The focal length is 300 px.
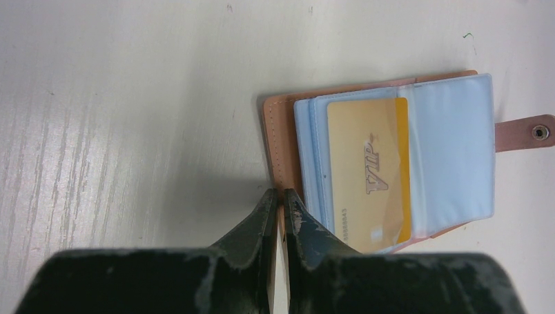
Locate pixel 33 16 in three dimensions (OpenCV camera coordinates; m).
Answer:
(-0.090, -0.052, 0.112)

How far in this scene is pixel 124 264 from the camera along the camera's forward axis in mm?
33

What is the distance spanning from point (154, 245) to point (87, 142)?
51mm

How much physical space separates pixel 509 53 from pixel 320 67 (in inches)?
6.66

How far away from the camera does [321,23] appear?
0.519ft

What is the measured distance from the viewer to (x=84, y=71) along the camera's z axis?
11.9cm

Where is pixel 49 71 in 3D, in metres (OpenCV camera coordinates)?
(-0.087, -0.033, 0.114)

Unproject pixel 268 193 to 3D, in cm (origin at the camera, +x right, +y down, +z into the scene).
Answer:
(-0.4, 1.6, 13.5)

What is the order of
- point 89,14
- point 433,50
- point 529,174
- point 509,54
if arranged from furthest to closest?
point 529,174, point 509,54, point 433,50, point 89,14

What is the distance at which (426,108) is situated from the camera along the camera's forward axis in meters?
0.173

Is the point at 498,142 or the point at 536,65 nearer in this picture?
the point at 498,142

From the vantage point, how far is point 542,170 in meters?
0.249

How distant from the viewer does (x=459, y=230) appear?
0.211 m

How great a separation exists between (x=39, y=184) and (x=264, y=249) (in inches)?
3.80

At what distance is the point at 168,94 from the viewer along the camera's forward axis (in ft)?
0.430

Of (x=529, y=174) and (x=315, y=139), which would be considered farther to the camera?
(x=529, y=174)

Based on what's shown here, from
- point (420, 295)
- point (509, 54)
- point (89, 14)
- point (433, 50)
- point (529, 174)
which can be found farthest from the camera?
point (529, 174)

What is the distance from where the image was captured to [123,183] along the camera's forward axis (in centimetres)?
12.6

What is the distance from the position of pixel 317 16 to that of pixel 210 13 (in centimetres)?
5.6

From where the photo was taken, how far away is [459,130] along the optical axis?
183 mm

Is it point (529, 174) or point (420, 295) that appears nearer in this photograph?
point (420, 295)

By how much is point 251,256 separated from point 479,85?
0.191 metres

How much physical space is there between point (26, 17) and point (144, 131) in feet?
0.184
